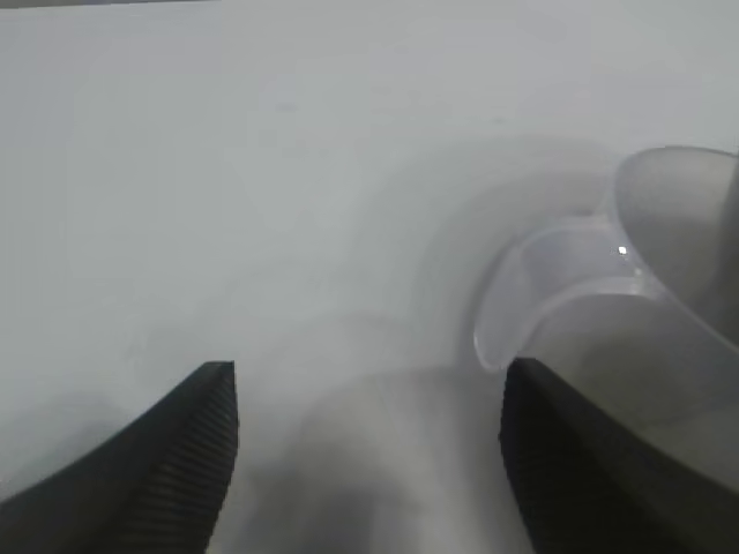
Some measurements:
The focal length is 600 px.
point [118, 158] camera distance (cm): 22.9
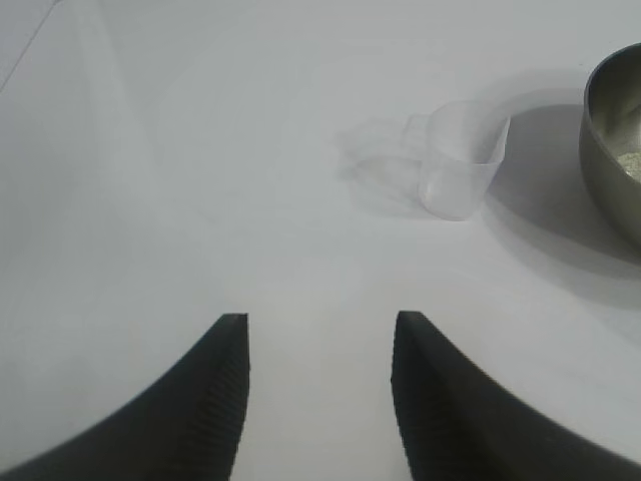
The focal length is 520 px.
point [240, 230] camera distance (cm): 43.4
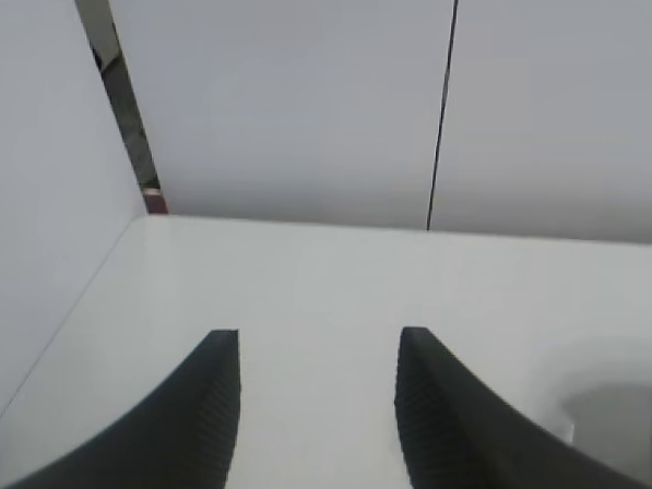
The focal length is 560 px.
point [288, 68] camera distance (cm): 68.0
